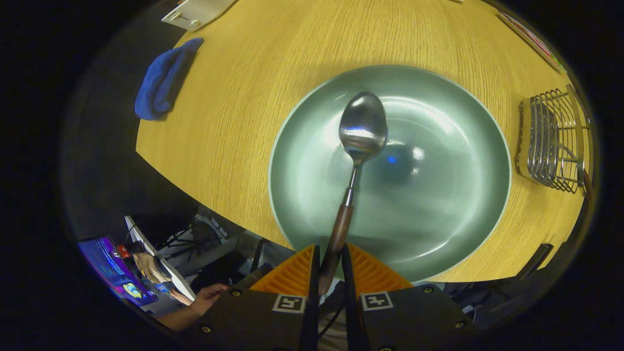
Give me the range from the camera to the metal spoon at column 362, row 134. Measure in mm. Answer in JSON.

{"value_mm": 121}

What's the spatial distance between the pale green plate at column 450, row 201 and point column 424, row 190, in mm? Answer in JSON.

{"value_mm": 25}

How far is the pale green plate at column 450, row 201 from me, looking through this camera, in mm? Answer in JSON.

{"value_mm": 107}

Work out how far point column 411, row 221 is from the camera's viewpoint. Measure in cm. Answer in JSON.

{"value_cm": 11.7}

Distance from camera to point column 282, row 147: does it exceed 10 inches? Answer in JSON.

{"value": false}

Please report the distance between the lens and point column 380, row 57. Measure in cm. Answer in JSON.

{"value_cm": 12.5}

